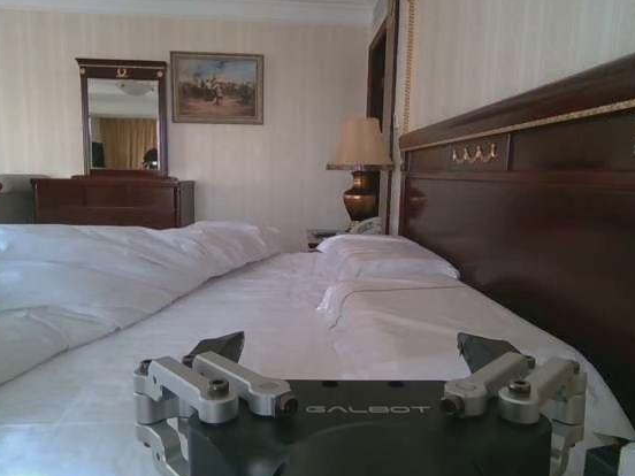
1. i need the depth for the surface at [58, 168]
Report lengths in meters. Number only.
4.03
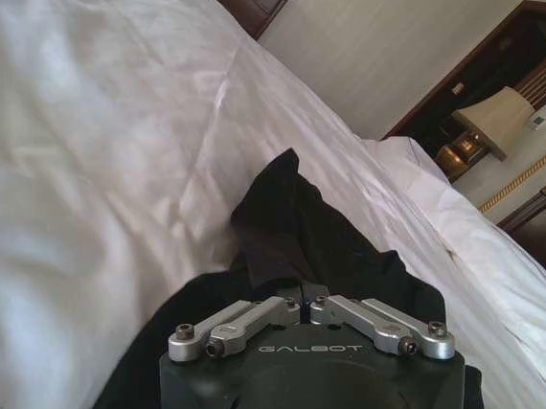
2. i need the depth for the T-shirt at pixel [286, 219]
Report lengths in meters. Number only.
0.37
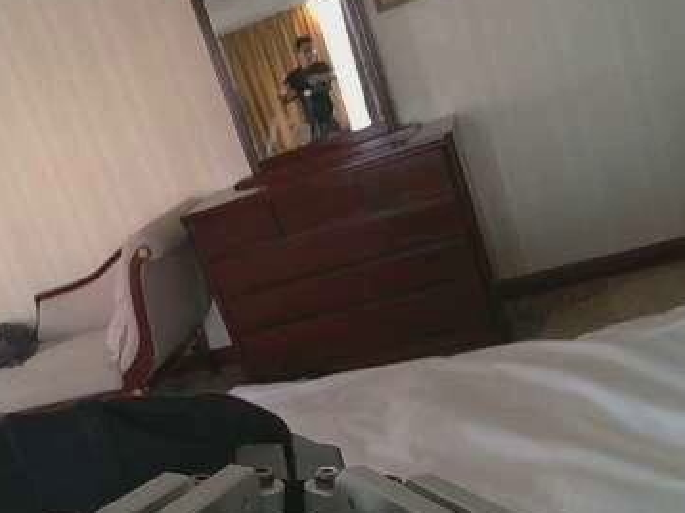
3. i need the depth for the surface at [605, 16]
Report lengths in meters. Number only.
3.13
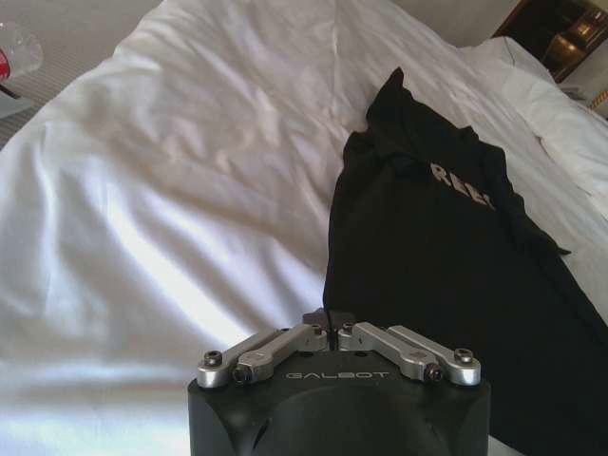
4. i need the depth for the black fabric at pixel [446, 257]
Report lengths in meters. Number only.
0.46
